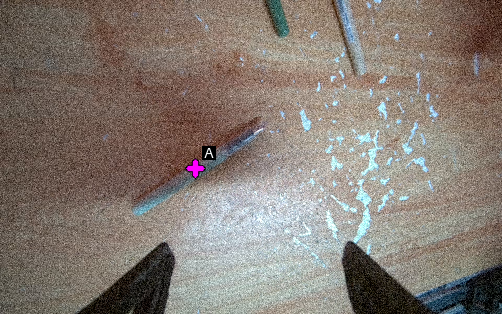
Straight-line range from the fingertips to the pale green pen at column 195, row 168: 0.077 m.
